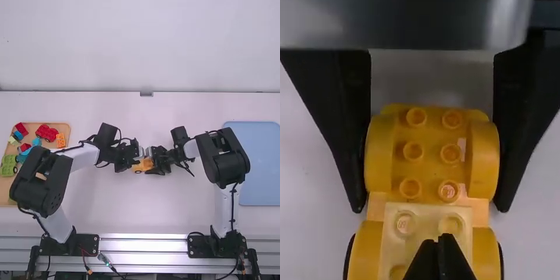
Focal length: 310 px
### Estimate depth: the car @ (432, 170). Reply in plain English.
In this image, the depth of the car @ (432, 170) is roughly 0.128 m.

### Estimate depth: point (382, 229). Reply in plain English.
In this image, the depth of point (382, 229) is roughly 0.117 m.

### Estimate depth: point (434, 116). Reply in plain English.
In this image, the depth of point (434, 116) is roughly 0.134 m.

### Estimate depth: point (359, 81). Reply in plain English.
In this image, the depth of point (359, 81) is roughly 0.120 m.

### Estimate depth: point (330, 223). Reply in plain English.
In this image, the depth of point (330, 223) is roughly 0.149 m.

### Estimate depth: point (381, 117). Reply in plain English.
In this image, the depth of point (381, 117) is roughly 0.134 m.

